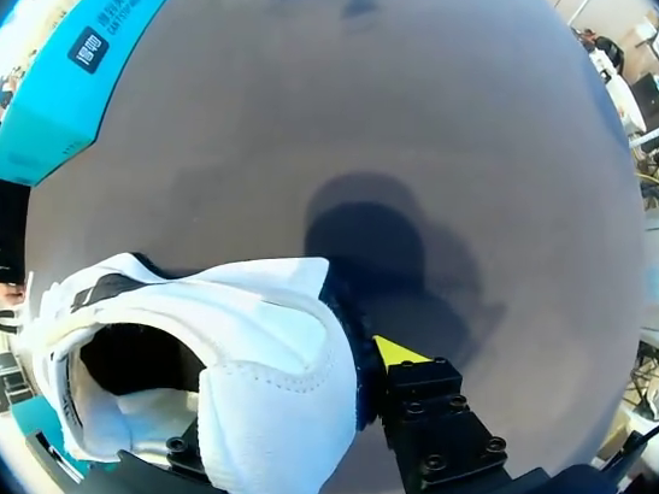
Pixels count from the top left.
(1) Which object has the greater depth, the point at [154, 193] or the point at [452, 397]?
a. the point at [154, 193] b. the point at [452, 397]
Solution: a
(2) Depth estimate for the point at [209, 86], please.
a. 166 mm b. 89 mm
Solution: a
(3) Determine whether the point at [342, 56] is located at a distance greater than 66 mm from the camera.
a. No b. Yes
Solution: b
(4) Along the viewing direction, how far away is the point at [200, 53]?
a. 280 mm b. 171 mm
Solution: b
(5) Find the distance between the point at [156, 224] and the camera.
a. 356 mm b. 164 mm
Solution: b
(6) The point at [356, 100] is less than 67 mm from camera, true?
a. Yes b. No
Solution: b
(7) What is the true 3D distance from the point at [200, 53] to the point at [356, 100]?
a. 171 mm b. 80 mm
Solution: a
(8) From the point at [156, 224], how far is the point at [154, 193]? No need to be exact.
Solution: 26 mm
